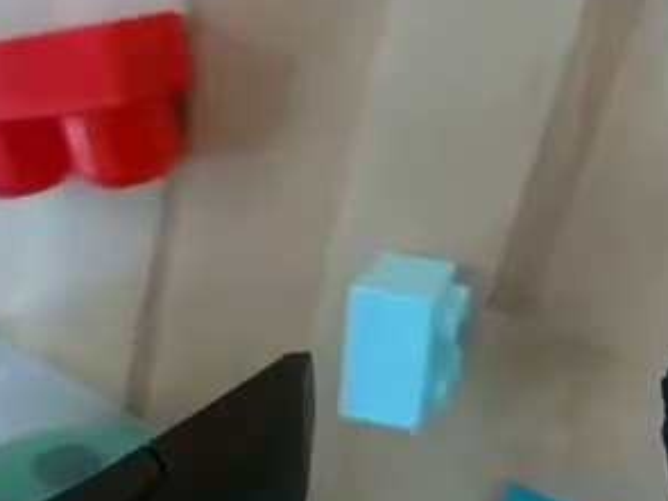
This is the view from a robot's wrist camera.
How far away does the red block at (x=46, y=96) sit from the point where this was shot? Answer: 17.5 cm or so.
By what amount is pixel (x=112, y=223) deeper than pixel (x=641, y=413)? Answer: Roughly 3.6 cm farther from the camera.
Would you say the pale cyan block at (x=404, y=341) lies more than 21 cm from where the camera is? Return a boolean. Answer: False
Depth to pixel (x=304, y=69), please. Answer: About 18.6 cm from the camera.
